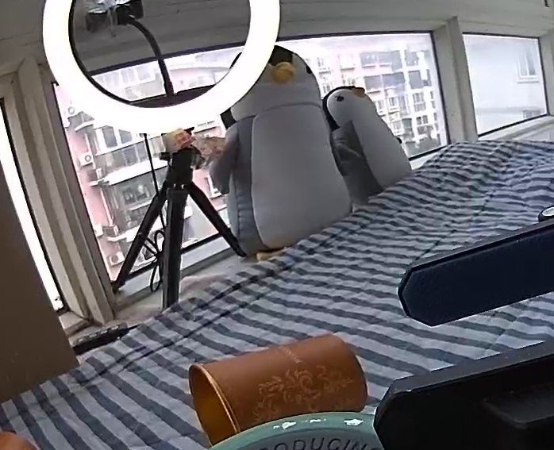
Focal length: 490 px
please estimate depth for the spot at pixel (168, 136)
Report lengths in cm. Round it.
54 cm.
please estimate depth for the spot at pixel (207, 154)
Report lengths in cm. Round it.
59 cm.
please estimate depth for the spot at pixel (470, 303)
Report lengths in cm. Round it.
12 cm.
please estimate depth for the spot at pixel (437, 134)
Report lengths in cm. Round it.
110 cm.
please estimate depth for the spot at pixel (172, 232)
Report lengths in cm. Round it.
54 cm.
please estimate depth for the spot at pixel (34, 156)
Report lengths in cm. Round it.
53 cm.
